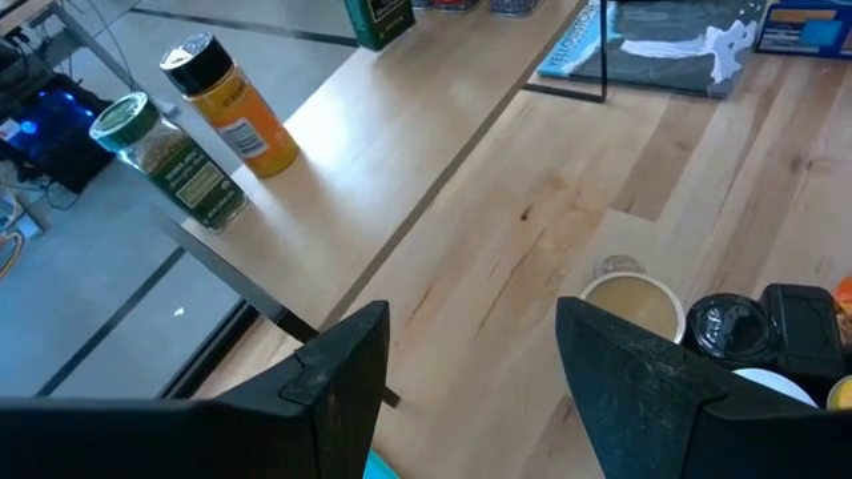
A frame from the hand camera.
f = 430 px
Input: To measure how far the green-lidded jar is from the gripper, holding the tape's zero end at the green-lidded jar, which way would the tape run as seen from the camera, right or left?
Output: Right
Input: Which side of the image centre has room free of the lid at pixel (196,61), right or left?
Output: Right
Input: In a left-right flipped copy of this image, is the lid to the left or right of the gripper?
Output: Right
